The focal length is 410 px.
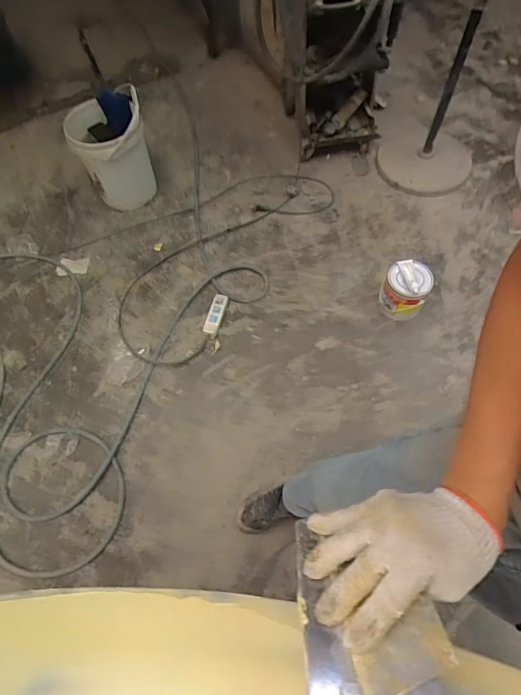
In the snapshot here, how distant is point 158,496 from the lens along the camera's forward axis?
4.190 ft

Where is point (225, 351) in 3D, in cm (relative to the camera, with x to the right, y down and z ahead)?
(-12.3, 1.4, 146.4)

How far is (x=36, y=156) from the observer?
175.4 centimetres

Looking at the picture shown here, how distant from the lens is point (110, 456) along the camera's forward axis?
1320 mm

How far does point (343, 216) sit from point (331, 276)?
310mm

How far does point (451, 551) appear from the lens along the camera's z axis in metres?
0.33

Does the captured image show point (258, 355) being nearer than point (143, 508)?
No

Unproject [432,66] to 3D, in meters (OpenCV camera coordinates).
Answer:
(0.869, -1.419, 2.081)

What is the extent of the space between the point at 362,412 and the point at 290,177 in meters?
1.05

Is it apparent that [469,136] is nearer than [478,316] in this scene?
No

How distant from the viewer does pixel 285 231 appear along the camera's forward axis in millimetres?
1681

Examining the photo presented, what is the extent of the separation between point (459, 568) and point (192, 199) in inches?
66.41

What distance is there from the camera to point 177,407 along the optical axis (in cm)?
139.2

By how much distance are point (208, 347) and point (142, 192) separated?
69.9 centimetres

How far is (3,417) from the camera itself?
4.497ft

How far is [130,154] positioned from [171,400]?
891 mm

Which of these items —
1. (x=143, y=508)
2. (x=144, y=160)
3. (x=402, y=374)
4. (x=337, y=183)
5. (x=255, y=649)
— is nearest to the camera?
(x=255, y=649)

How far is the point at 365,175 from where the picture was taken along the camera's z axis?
175.4 centimetres

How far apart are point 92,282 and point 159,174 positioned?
1.789ft

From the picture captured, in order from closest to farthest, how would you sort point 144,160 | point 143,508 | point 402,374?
point 143,508, point 402,374, point 144,160

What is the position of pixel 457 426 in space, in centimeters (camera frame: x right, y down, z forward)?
(26.5, 10.6, 55.5)

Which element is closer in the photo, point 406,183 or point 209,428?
point 209,428

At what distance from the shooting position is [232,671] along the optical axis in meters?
0.32
